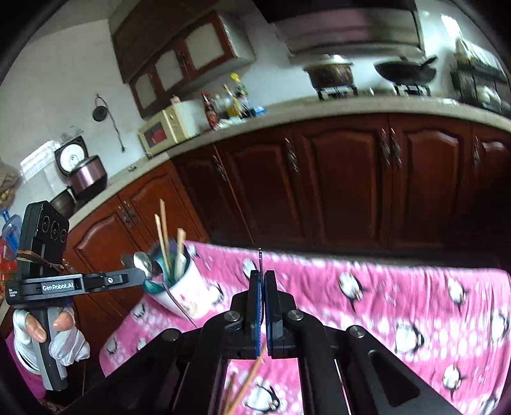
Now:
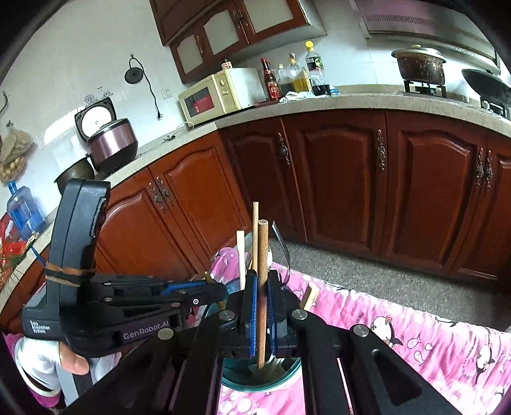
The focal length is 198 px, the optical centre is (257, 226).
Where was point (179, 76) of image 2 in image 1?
[138, 111]
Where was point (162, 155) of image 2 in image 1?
[127, 183]
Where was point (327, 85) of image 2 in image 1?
[252, 109]
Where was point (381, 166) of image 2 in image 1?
[294, 168]
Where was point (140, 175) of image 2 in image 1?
[112, 201]
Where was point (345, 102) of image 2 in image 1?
[257, 123]
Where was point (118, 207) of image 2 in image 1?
[96, 228]
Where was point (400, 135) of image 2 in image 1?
[304, 140]
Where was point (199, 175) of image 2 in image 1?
[157, 197]
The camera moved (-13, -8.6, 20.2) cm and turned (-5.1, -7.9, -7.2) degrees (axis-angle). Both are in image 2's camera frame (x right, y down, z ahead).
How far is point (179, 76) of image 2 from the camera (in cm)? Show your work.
Match in image 1: (138, 111)
Lens distortion: too large to triangulate
Depth: about 113.6 cm
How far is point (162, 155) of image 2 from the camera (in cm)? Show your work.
Match in image 1: (127, 183)
Lens distortion: too large to triangulate
Depth: about 74.2 cm
